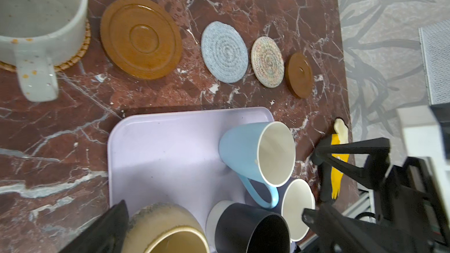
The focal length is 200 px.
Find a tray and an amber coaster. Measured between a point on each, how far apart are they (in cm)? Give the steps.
Tray: at (165, 163), depth ≈ 28.4 cm
Amber coaster: at (140, 33), depth ≈ 27.7 cm
Offset across the image ≈ 17.8 cm
Depth offset = 28.4 - 27.7 = 0.7 cm
Total distance = √(offset across the image² + depth offset²) = √(17.8² + 0.7²) = 17.8 cm
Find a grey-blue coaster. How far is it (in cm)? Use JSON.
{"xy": [223, 46], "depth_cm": 36.4}
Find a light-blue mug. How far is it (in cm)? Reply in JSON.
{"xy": [256, 146], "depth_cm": 25.3}
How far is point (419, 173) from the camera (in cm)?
19.9
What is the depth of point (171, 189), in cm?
28.6
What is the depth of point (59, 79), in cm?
22.5
